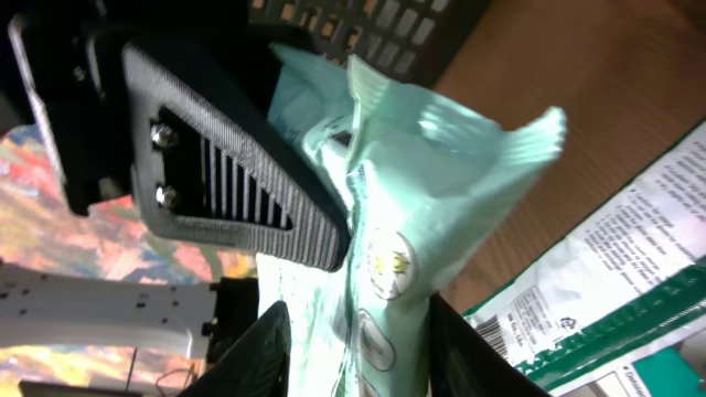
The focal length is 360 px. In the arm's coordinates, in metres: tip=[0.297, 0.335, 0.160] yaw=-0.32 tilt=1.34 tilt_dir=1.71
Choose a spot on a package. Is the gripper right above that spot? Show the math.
Package: at (599, 307)
Where the gripper would land: (670, 380)
Offset right in the picture ≈ -0.018 m
Offset up in the picture ≈ 0.038 m
Picture right, in the arm's axes = (cos(yaw), sin(yaw)) = (cos(-0.32), sin(-0.32)) = (0.949, -0.315)
Picture up, in the arm's axes = (-sin(yaw), cos(yaw)) = (0.315, 0.949)
Move = offset right × picture right + offset up × picture up = -0.018 × (0.949, -0.315) + 0.038 × (0.315, 0.949) = (-0.005, 0.042) m
New position = tip + move = (0.297, 0.335) + (-0.005, 0.042) = (0.292, 0.377) m
Distance to move = √((-0.005)² + 0.042²) = 0.042 m
Lined up (within 0.02 m)? 0.042 ≥ 0.02, so no
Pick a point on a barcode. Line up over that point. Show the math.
Barcode: at (489, 326)
Where the gripper would land: (670, 380)
Offset right in the picture ≈ -0.099 m
Offset up in the picture ≈ 0.050 m
Picture right, in the arm's axes = (cos(yaw), sin(yaw)) = (cos(-0.32), sin(-0.32)) = (0.949, -0.315)
Picture up, in the arm's axes = (-sin(yaw), cos(yaw)) = (0.315, 0.949)
Move = offset right × picture right + offset up × picture up = -0.099 × (0.949, -0.315) + 0.050 × (0.315, 0.949) = (-0.078, 0.079) m
New position = tip + move = (0.297, 0.335) + (-0.078, 0.079) = (0.219, 0.414) m
Distance to move = √((-0.078)² + 0.079²) = 0.111 m
Lined up already (within 0.02 m)? 0.111 ≥ 0.02, so no
